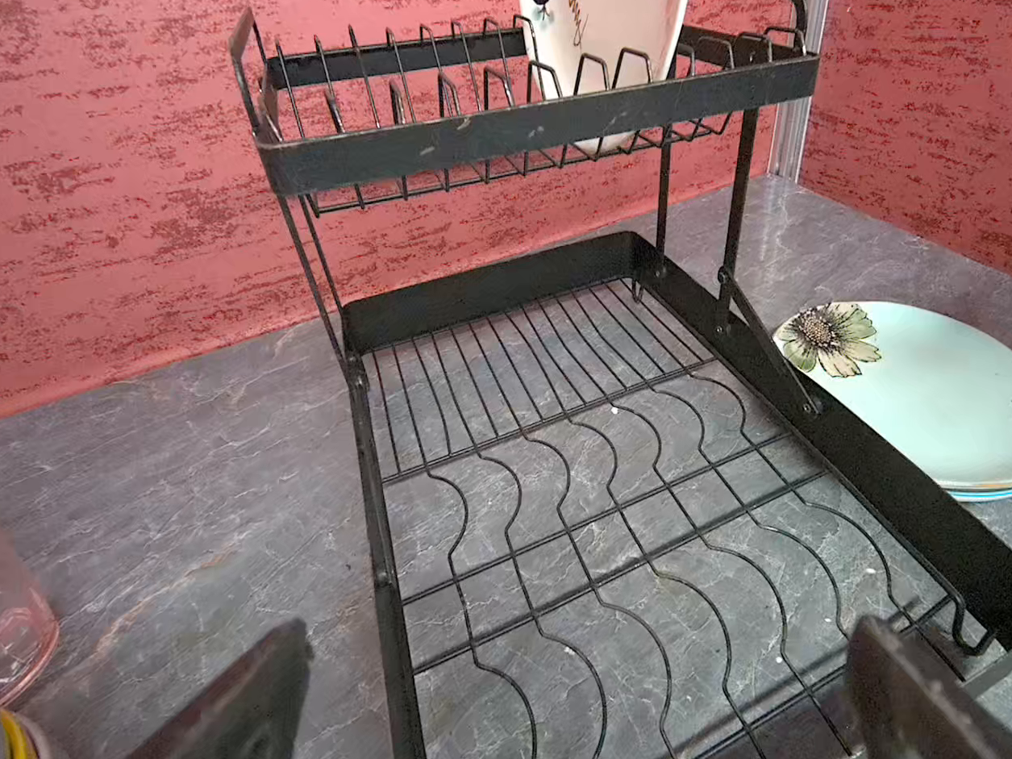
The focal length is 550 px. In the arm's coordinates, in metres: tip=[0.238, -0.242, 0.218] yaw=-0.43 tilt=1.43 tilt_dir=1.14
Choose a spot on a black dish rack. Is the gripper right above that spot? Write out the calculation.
Black dish rack: at (605, 446)
Where the gripper would land: below the picture
Offset right in the picture ≈ 0.018 m
Offset up in the picture ≈ 0.229 m
Picture right, in the arm's axes = (cos(yaw), sin(yaw)) = (cos(-0.43), sin(-0.43)) = (0.909, -0.417)
Picture up, in the arm's axes = (-sin(yaw), cos(yaw)) = (0.417, 0.909)
Move = offset right * picture right + offset up * picture up = 0.018 * (0.909, -0.417) + 0.229 * (0.417, 0.909) = (0.112, 0.201) m
Goal = tip + move = (0.238, -0.242) + (0.112, 0.201) = (0.350, -0.041) m
Distance to move = sqrt(0.112^2 + 0.201^2) = 0.230 m
Lined up (within 0.02 m)? 0.230 >= 0.02, so no
